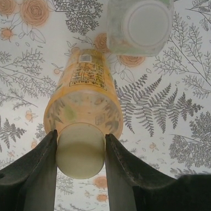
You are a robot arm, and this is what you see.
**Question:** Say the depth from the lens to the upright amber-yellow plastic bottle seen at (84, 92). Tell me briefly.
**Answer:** Looks like 15.1 cm.

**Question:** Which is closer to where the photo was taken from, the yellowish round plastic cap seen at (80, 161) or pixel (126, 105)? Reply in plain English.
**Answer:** The yellowish round plastic cap seen at (80, 161), by the look of it.

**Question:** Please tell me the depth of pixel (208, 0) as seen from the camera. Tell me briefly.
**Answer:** About 28.6 cm.

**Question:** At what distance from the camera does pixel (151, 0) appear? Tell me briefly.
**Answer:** Approximately 14.6 cm.

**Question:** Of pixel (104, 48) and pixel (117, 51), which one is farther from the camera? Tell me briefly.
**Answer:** Pixel (104, 48).

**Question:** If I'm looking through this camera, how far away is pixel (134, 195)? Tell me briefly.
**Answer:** Its depth is about 6.3 cm.

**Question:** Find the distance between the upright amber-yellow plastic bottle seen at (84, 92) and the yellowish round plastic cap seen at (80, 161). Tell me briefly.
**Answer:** Just about 4.9 cm.

